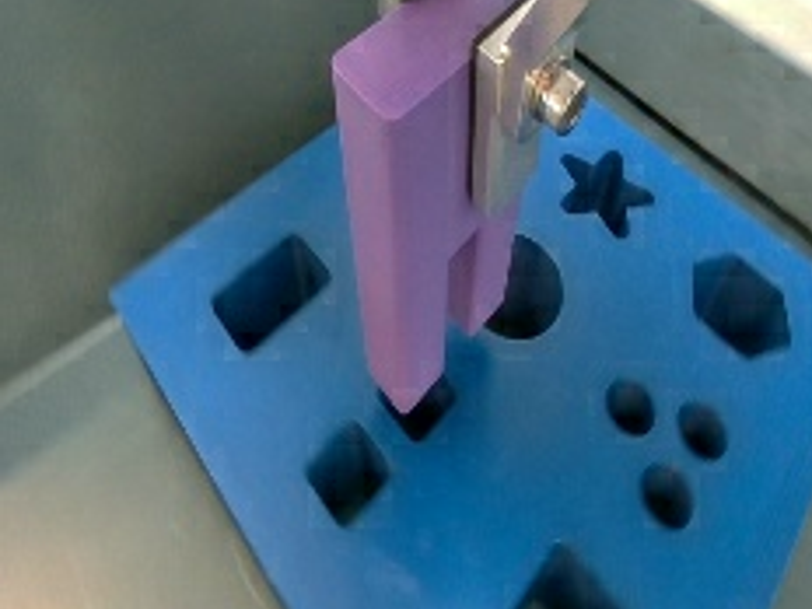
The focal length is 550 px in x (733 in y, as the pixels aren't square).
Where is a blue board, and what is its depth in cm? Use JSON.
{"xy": [631, 477], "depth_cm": 18.9}
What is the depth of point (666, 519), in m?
0.199
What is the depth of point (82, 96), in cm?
23.4
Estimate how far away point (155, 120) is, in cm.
25.7
